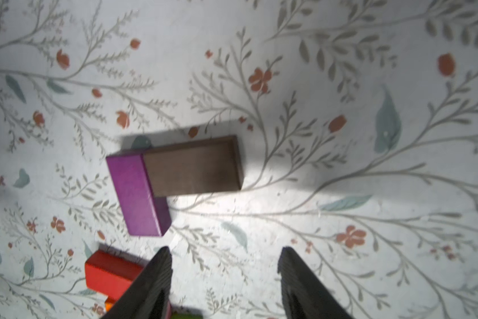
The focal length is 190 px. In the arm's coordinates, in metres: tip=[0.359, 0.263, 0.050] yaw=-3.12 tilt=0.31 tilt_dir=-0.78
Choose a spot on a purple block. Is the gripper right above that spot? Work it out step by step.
Purple block: pixel (137, 194)
Spot straight below the gripper: (242, 212)
Offset right in the picture ≈ -0.069 m
Offset up in the picture ≈ 0.012 m
Picture right, in the arm's axes = (cos(yaw), sin(yaw)) = (cos(-3.12), sin(-3.12)) = (-1.000, -0.022)
Picture up, in the arm's axes = (-sin(yaw), cos(yaw)) = (0.022, -1.000)
Move = offset right × picture right + offset up × picture up = -0.069 × (-1.000, -0.022) + 0.012 × (0.022, -1.000) = (0.069, -0.010) m
Target = tip + move = (0.359, 0.263) + (0.069, -0.010) = (0.428, 0.253) m
Distance to move = √(0.069² + (-0.010)²) = 0.070 m
Lined up (within 0.02 m)? 0.070 ≥ 0.02, so no
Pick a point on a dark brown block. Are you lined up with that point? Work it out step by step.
Dark brown block: pixel (193, 167)
Spot straight below the gripper: (242, 212)
Offset right in the picture ≈ -0.027 m
Offset up in the picture ≈ 0.035 m
Picture right, in the arm's axes = (cos(yaw), sin(yaw)) = (cos(-3.12), sin(-3.12)) = (-1.000, -0.022)
Picture up, in the arm's axes = (-sin(yaw), cos(yaw)) = (0.022, -1.000)
Move = offset right × picture right + offset up × picture up = -0.027 × (-1.000, -0.022) + 0.035 × (0.022, -1.000) = (0.028, -0.034) m
Target = tip + move = (0.359, 0.263) + (0.028, -0.034) = (0.387, 0.229) m
Distance to move = √(0.028² + (-0.034)²) = 0.044 m
Lined up (within 0.02 m)? 0.044 ≥ 0.02, so no
